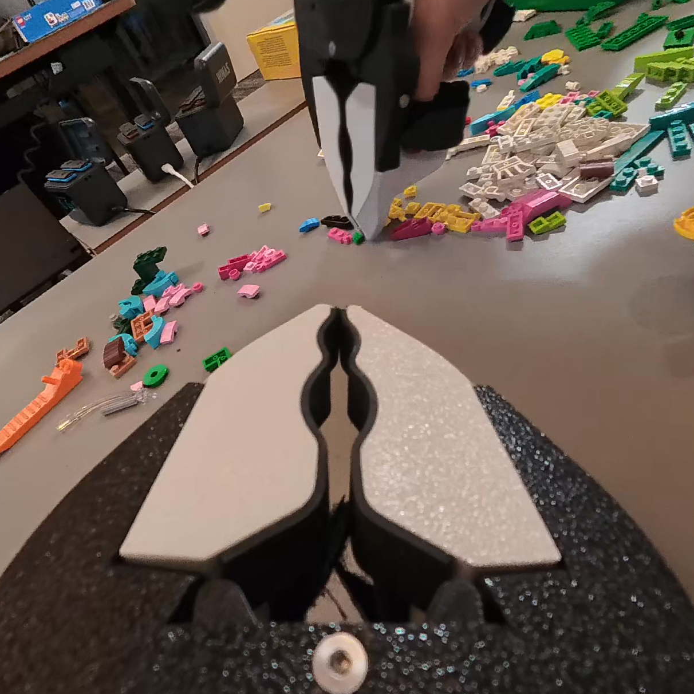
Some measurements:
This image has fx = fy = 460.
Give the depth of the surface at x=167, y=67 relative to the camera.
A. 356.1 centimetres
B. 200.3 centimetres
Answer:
A
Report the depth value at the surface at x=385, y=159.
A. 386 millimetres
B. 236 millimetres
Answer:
B
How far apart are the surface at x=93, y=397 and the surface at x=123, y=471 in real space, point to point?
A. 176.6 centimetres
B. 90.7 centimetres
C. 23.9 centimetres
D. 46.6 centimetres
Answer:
C
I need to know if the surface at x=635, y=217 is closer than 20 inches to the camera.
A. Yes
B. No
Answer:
A
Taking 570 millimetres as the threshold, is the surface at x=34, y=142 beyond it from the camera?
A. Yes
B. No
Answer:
A
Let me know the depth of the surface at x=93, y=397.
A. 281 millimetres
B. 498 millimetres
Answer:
A
